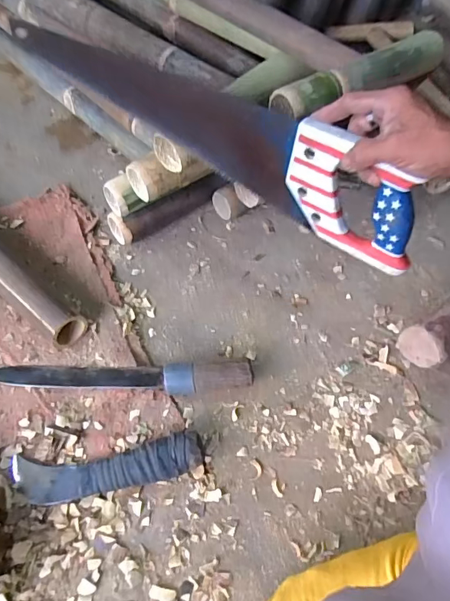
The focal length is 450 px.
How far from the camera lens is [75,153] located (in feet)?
2.627

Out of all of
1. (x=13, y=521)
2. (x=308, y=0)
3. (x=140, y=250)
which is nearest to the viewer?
(x=13, y=521)

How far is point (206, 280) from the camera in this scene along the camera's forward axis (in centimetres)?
66.7

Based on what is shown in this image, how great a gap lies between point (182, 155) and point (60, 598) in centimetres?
48.3

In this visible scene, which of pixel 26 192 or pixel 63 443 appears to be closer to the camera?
pixel 63 443

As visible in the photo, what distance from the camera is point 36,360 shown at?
57.7 cm

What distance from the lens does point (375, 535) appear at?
48.9 cm

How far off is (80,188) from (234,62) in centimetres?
31.8

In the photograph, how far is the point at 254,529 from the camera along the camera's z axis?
489 mm

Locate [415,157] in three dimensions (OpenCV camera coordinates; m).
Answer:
(0.153, -0.115, 0.364)

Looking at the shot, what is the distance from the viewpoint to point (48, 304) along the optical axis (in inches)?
22.01

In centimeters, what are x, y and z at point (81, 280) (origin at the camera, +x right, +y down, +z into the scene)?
(-20.3, -2.8, 64.5)

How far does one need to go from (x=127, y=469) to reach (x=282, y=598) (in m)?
0.200

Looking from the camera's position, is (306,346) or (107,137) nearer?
(306,346)

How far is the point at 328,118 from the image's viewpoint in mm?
415

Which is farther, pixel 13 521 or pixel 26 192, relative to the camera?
pixel 26 192

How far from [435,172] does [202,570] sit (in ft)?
1.445

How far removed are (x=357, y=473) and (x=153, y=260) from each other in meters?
0.402

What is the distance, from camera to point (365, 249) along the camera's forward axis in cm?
46.0

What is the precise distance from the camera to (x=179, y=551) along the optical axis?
0.474 m

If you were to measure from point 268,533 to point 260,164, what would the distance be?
395mm

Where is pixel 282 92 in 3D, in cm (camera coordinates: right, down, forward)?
(6.1, -22.1, 48.6)

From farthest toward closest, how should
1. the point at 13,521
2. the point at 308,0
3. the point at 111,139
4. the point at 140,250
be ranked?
the point at 308,0 > the point at 111,139 > the point at 140,250 > the point at 13,521
